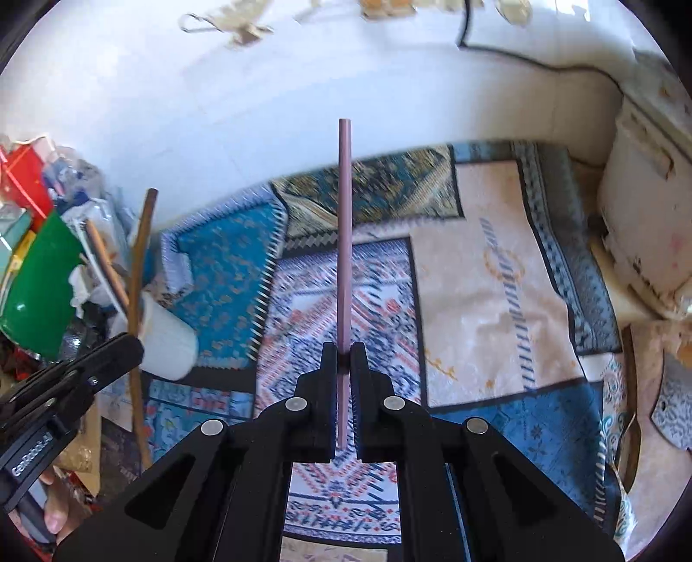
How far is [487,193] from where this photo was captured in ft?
0.974

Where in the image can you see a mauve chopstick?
(344, 225)

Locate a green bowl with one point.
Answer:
(39,294)

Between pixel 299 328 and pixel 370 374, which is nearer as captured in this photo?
pixel 370 374

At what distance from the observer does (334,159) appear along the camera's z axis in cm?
32.2

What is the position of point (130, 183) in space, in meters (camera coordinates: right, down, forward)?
(-0.369, -0.182, 0.341)

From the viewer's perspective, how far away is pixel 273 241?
37.1 cm

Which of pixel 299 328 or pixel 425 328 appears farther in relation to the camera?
pixel 299 328

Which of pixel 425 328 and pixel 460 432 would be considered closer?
pixel 460 432

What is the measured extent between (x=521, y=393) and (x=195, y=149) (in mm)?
484

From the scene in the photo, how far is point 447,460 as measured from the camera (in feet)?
0.204

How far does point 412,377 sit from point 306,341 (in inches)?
4.54

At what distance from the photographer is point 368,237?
1.056 feet

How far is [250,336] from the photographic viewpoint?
0.298m

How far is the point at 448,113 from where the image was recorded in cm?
24.6

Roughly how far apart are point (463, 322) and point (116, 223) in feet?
1.669

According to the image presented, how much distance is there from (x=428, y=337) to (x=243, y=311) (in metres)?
0.220

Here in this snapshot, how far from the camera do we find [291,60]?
20.7cm

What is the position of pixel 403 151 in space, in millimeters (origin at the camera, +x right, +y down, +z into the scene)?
(82, -169, 299)

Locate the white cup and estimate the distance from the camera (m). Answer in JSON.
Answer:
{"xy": [166, 341], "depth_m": 0.259}
